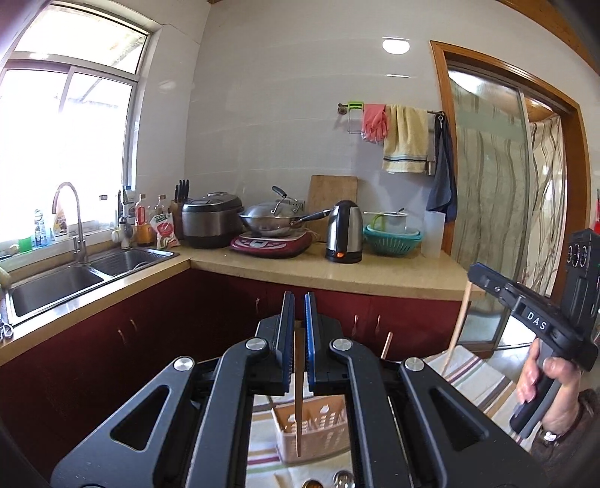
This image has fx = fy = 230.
Determine whether pixel <227, 142> or pixel <333, 104> is closer to the camera. Format: JSON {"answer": "pixel <333, 104>"}
what is distance between pixel <333, 104> and pixel <182, 155>
(Unit: inches) Format: JSON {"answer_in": 44.2}
How far from pixel <227, 142> is pixel <189, 231> in inches? Format: JSON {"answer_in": 28.1}
Estimate how far from the lens pixel <182, 155> is. (Unit: inches) Format: JSON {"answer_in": 58.0}
What distance is pixel <128, 335> from the camera at in inches? Format: JSON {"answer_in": 22.2}
What's the difference between how far pixel <161, 139> is and how far pixel <273, 433> is from the camera in inches? Format: JSON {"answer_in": 35.1}
is pixel <189, 231> closer than 97 inches to the camera
Format: JSON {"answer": true}
